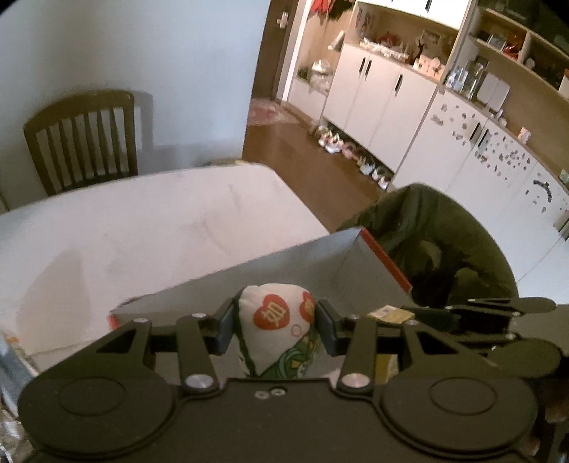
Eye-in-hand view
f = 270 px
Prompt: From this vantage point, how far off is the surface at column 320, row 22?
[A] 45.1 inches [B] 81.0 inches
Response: B

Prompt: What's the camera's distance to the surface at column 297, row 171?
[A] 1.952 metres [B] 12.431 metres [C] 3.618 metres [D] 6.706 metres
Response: A

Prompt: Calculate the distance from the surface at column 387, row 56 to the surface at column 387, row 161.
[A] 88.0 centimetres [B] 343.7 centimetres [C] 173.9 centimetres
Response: A

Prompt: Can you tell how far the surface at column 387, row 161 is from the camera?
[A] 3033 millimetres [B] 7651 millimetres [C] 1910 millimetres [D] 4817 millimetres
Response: C

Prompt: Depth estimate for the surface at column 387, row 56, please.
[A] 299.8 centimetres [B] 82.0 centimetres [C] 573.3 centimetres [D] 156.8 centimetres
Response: D

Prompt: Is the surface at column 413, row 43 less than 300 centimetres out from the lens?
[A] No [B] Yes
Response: B

